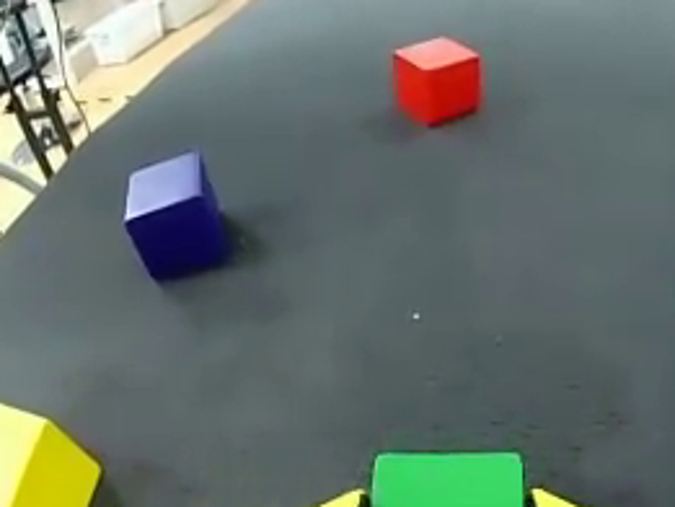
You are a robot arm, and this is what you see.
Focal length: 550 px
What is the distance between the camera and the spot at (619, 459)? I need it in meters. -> 0.120 m
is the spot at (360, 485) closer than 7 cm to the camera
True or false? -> False
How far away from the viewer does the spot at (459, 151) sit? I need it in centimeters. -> 22.9 cm
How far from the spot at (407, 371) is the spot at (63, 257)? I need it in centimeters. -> 16.5 cm
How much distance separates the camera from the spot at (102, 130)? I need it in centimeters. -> 31.2 cm
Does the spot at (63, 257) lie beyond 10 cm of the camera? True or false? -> True
